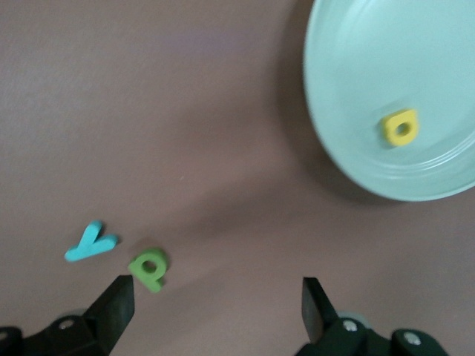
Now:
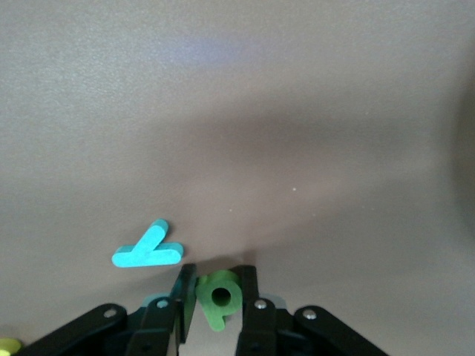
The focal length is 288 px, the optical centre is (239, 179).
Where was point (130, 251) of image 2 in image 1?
[76, 248]
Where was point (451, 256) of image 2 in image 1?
[308, 200]
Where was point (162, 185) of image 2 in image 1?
[88, 196]
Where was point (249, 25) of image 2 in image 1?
[117, 77]
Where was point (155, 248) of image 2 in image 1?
[94, 242]
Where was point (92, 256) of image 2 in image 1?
[52, 259]
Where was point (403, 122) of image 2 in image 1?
[243, 117]
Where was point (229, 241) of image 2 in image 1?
[148, 225]
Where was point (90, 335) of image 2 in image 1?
on the gripper
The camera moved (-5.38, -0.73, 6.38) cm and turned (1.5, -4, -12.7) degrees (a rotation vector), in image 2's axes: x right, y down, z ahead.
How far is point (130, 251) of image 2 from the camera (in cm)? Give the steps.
Match in image 1: (76, 248)
Lens distortion: small
With the camera's turn undone = (76, 248) rotated by (-1.5, 4, 12.7) degrees = (89, 219)
Parallax in x = 89 − 130 = -41 px
Pixels from centre = 89 − 239 = -150 px
Depth = (focal length × move right − pixels from centre × move ahead) ÷ parallax = (288 × (-5.38) − (-150) × 6.38) ÷ (-41) = (-1549.44 − (-957)) ÷ (-41) = -592.44 ÷ (-41) = 14.4 cm
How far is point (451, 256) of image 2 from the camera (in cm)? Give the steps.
Match in image 1: (308, 200)
Lens distortion: small
With the camera's turn undone = (308, 200) rotated by (-1.5, 4, 12.7) degrees = (322, 225)
Parallax in x = 322 − 451 = -129 px
Pixels from centre = 322 − 239 = 83 px
Depth = (focal length × move right − pixels from centre × move ahead) ÷ parallax = (288 × (-5.38) − 83 × 6.38) ÷ (-129) = (-1549.44 − 529.54) ÷ (-129) = -2078.98 ÷ (-129) = 16.1 cm
